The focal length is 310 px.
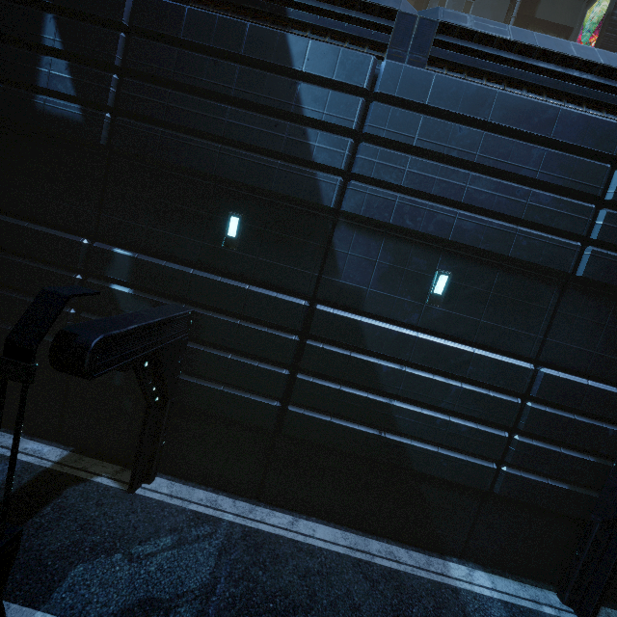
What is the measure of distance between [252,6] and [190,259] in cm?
640

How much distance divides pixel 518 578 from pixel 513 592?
2.20 feet

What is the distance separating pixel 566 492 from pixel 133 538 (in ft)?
35.4

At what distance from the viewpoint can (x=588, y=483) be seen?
8.09 m

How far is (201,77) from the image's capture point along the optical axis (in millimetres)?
7391

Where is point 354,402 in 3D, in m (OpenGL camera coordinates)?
(1.21, -2.48, -8.13)

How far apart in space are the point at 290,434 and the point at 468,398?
474 cm

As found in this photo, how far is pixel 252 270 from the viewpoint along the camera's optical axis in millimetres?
8070

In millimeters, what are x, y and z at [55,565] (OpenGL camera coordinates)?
(-4867, -4942, -5934)

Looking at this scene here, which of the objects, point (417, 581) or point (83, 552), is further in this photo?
point (417, 581)

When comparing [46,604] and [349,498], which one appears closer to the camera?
[46,604]

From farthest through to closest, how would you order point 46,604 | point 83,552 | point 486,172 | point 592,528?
point 592,528 → point 486,172 → point 83,552 → point 46,604

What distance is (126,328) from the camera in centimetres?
526

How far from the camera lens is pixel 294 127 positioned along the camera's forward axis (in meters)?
7.43

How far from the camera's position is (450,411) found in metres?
8.09

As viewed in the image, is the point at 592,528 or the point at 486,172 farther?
the point at 592,528

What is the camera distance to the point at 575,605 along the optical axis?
8.12 m

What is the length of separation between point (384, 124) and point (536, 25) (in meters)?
22.7

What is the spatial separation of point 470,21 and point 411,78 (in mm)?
2493

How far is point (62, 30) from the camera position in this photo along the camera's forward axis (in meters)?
7.41

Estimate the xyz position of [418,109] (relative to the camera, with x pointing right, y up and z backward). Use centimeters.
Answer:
(263, 475, -736)

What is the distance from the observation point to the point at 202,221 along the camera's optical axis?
26.2ft

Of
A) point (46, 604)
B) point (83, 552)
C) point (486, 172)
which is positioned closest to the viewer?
point (46, 604)
